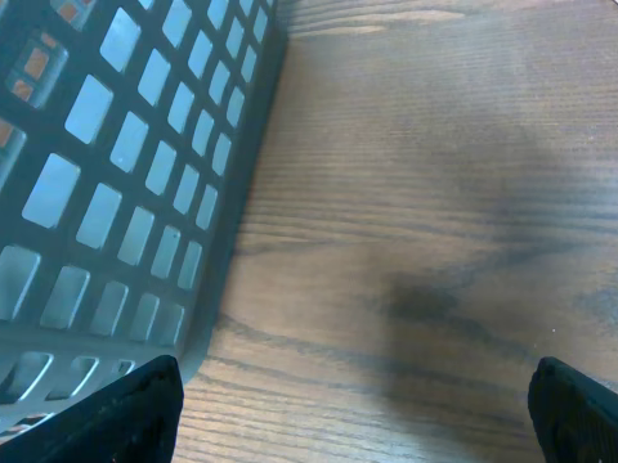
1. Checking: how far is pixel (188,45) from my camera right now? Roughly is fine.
Approximately 21 cm.
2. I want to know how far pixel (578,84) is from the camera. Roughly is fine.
Approximately 24 cm.
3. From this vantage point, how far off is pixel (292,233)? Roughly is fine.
Approximately 27 cm.
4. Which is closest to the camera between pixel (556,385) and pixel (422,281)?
Pixel (556,385).
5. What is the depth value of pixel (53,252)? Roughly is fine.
Approximately 15 cm.
